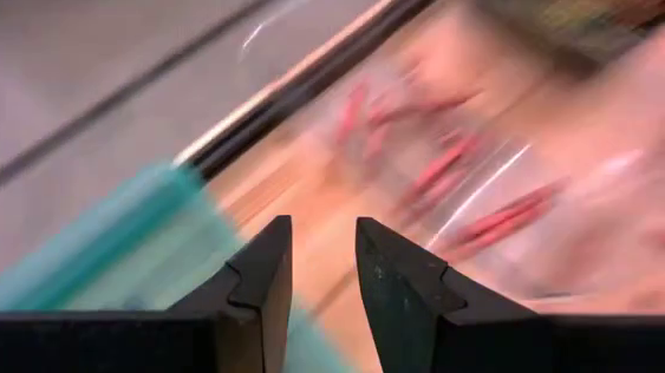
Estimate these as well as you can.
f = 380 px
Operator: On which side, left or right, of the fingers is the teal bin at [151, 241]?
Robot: Left.
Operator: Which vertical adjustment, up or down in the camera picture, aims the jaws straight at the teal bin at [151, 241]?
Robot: Down.
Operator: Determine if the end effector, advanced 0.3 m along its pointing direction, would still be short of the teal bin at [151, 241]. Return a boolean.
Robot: False
